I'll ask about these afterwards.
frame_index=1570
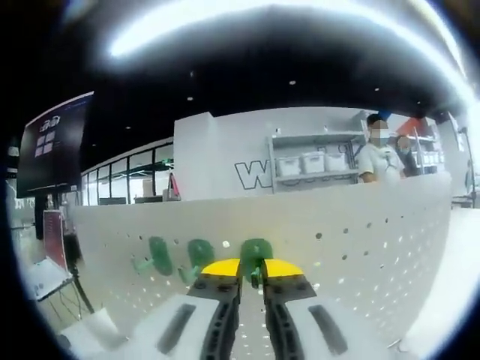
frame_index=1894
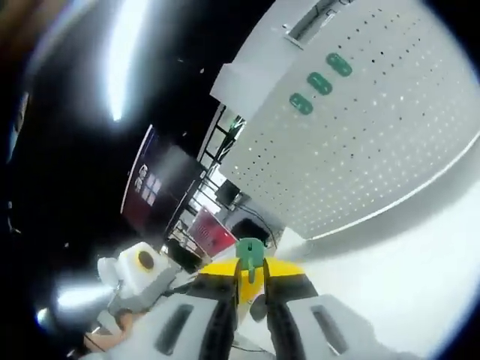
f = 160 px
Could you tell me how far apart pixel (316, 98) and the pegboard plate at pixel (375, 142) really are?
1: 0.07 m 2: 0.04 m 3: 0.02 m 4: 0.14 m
4
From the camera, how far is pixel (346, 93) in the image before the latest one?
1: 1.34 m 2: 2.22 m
2
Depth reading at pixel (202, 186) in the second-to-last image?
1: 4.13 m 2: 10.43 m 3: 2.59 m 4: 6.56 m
3
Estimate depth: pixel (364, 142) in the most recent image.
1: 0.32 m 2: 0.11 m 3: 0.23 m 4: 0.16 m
3
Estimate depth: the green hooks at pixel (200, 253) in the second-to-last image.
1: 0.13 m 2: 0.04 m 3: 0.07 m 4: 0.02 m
1
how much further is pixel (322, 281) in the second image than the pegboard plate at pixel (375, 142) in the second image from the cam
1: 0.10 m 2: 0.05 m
1
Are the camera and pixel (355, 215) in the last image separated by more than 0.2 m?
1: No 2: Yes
2
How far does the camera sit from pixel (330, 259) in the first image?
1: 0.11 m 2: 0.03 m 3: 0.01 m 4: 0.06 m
1
